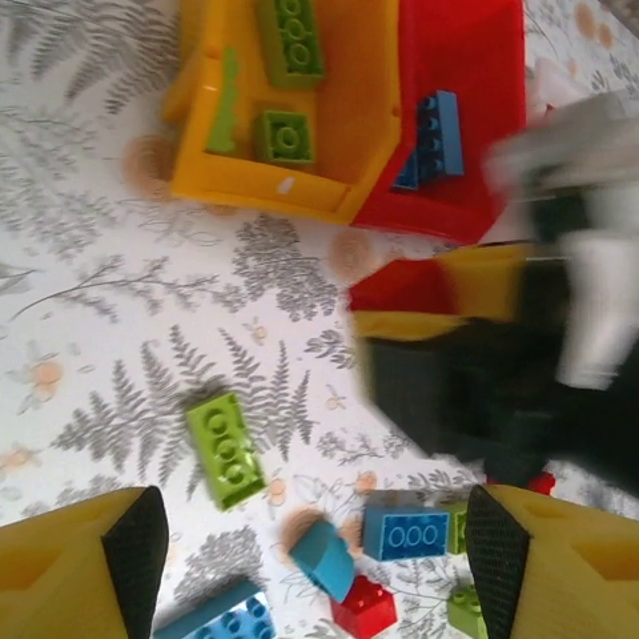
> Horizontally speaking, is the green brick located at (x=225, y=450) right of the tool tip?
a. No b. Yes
a
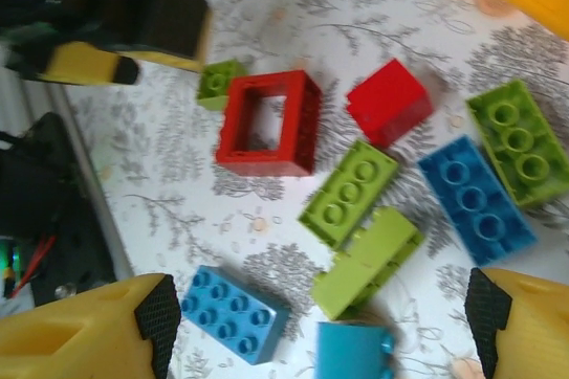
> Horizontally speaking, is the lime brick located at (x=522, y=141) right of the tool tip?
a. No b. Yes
b
